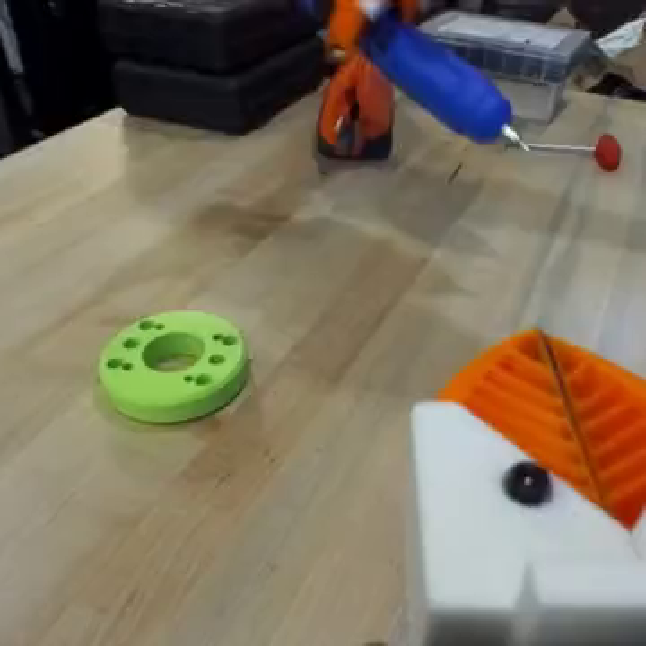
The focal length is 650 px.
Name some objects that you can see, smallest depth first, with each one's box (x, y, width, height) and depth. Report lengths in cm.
- green plastic ring: [97, 310, 152, 113], 42.1 cm
- red ball: [594, 135, 29, 37], 70.0 cm
- black plastic case: [115, 38, 208, 97], 70.4 cm
- clear plastic organizer box: [422, 11, 174, 111], 76.3 cm

